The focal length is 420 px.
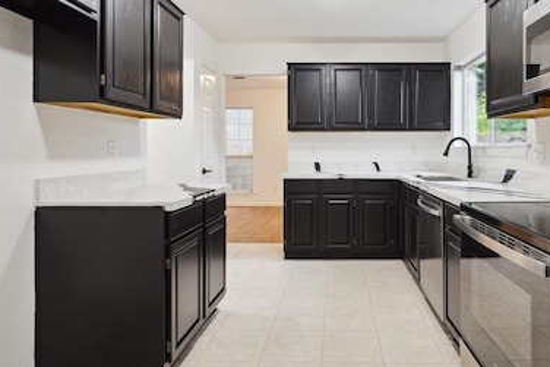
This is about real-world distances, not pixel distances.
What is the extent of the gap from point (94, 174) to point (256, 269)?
197 centimetres

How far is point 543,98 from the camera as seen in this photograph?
71.7 inches

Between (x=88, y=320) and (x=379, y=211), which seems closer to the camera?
(x=88, y=320)

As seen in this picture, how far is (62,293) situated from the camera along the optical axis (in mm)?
2224

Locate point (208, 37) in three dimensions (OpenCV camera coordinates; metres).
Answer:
(-0.71, -1.63, 4.63)

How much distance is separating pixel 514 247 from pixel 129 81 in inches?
82.9

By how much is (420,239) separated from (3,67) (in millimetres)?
2780

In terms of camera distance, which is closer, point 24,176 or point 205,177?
point 24,176

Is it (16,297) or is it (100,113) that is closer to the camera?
(16,297)

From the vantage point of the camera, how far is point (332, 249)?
14.3 ft

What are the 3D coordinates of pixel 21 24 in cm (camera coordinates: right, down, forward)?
(-118, -77, 211)

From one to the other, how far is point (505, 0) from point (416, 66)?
2336 mm

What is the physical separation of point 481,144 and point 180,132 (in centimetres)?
294

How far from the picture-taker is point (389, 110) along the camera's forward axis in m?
4.49

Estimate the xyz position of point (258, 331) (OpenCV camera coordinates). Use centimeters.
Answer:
(-8, 93, 279)

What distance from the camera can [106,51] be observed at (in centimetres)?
221

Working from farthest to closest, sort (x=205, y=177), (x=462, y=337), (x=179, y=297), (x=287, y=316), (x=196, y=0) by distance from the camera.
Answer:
1. (x=205, y=177)
2. (x=196, y=0)
3. (x=287, y=316)
4. (x=179, y=297)
5. (x=462, y=337)

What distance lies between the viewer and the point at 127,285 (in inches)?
85.9

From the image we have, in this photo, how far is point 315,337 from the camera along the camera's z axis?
2.66 m

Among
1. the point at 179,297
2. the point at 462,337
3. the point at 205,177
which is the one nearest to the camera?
the point at 462,337

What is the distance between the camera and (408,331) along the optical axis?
264cm

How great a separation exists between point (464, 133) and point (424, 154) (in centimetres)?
57

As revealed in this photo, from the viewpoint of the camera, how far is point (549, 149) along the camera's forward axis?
7.72ft
